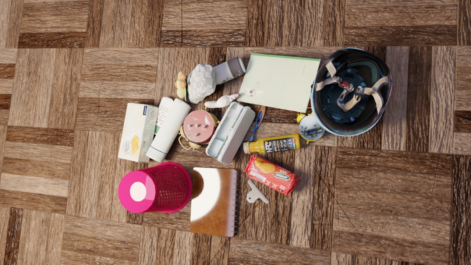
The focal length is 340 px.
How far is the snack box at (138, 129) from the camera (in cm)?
122.9
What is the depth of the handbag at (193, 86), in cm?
114.2
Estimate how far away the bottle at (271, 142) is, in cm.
112.0
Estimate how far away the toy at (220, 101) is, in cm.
116.6
